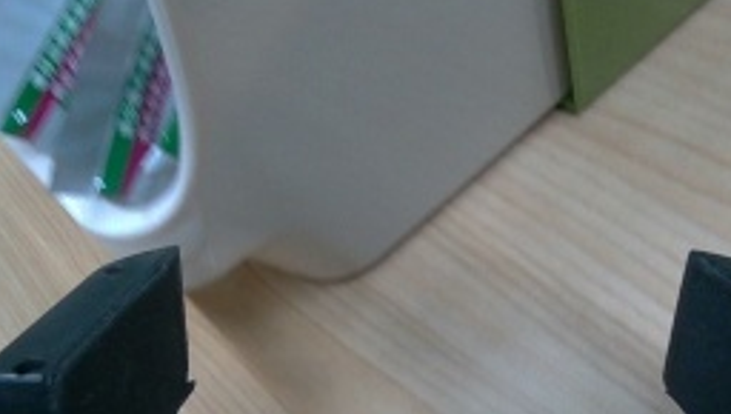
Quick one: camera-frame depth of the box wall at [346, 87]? About 0.119 m.
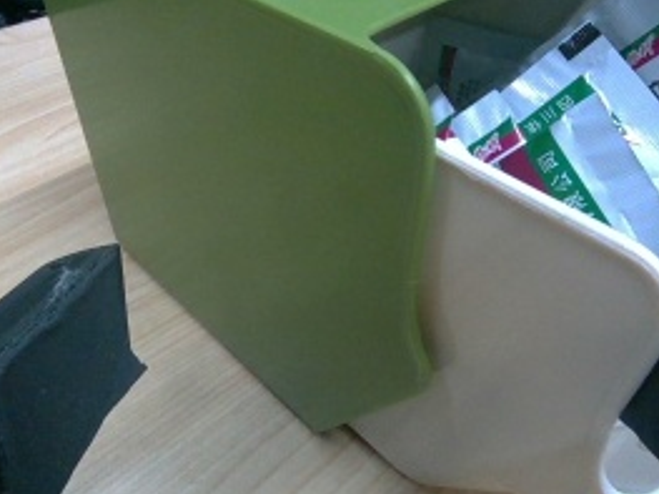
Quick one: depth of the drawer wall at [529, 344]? About 0.092 m.
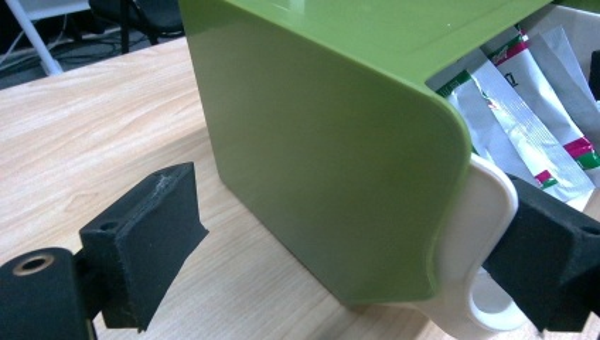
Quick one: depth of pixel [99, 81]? About 0.305 m.
